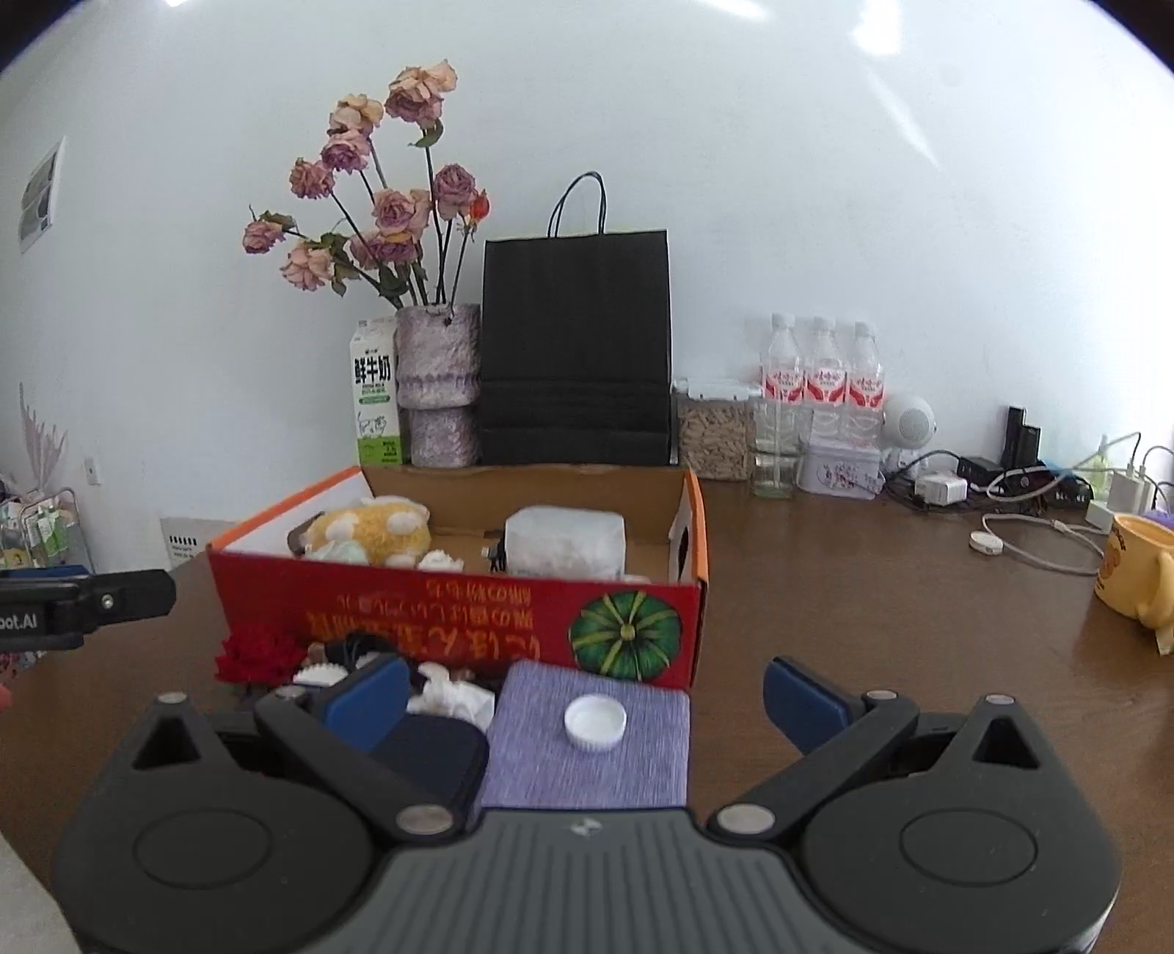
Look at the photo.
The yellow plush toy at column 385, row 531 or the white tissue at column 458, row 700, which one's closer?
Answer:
The white tissue, by the look of it.
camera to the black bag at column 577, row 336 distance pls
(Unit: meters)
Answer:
The depth is 0.669 meters.
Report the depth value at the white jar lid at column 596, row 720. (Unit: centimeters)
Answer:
The white jar lid at column 596, row 720 sits about 25.4 centimeters away.
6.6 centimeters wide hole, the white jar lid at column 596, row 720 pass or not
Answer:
Yes.
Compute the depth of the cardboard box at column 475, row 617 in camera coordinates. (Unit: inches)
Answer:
I'd say 11.3 inches.
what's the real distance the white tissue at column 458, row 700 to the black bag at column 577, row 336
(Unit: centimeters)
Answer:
Around 53.7 centimeters.
